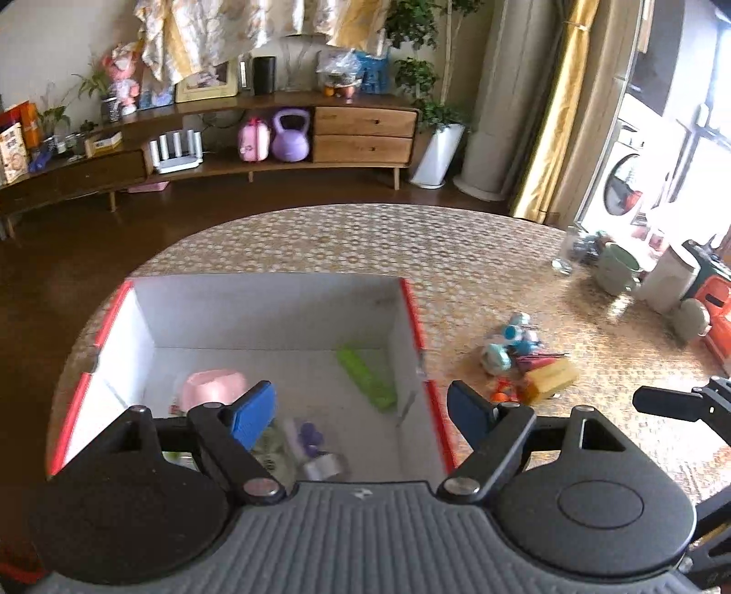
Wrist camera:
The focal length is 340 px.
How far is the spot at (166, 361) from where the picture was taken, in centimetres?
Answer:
The camera is 33.5 centimetres from the spot at (166, 361).
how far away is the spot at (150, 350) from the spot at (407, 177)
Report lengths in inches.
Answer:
Roughly 69.9 inches in a straight line.
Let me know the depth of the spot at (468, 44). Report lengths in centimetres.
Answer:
135.8 centimetres or so.
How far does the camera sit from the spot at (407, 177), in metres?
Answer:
1.844 metres or so.
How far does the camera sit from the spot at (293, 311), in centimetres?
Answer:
I'd say 33.0 centimetres.
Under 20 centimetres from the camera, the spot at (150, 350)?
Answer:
no
